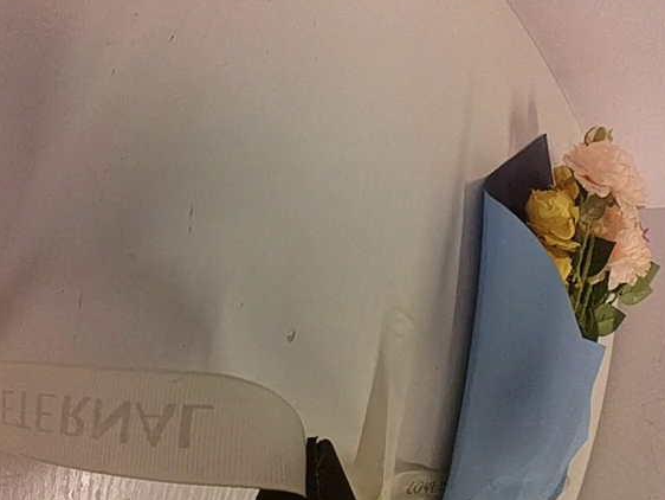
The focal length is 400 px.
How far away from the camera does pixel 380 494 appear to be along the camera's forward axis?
0.19m

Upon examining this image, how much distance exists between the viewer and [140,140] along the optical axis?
0.392 ft

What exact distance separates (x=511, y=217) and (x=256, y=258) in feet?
0.52

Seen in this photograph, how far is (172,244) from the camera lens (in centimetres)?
12.7

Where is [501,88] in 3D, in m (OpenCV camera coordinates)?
(0.143, -0.135, 0.302)

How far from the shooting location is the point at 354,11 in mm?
188

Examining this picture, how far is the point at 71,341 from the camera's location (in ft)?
0.34

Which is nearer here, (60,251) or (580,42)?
(60,251)

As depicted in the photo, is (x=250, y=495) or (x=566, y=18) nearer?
(x=250, y=495)

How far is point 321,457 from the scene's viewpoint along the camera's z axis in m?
0.08

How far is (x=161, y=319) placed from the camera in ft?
0.41

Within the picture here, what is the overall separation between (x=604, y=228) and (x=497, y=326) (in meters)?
0.15

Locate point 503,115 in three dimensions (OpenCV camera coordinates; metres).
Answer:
(0.141, -0.109, 0.299)

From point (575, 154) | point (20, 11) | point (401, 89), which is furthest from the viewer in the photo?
point (575, 154)

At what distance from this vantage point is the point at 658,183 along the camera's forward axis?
0.60m

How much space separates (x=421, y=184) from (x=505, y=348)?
108 millimetres

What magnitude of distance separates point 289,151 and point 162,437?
119mm

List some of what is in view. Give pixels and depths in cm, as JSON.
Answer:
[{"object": "flowers", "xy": [596, 220], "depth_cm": 27.1}]
